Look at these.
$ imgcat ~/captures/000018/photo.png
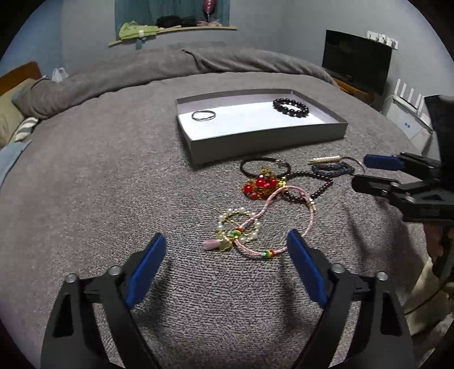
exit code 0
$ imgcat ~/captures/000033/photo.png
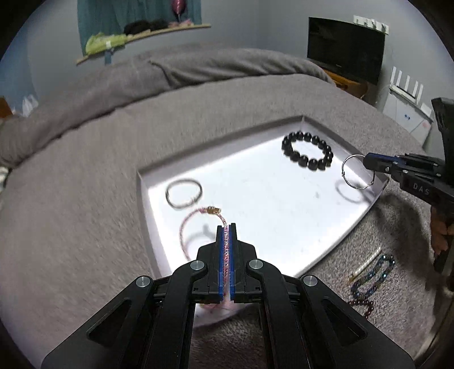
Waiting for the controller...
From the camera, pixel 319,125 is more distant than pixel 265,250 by 96 mm.
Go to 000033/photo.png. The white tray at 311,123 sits 271 mm from the camera.
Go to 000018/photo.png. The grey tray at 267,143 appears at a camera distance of 225 mm.
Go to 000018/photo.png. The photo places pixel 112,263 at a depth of 125 mm.
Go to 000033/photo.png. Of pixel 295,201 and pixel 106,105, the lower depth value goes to pixel 295,201.
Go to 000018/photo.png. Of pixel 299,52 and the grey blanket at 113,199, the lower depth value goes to the grey blanket at 113,199.
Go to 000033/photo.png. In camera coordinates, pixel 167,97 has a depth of 466 mm.
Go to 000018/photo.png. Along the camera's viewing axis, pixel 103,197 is 183 mm out.
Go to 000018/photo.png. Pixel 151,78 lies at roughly 579 mm from the camera.
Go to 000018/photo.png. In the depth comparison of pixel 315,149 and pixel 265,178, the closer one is pixel 265,178.
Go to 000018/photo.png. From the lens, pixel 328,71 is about 1197 mm away.
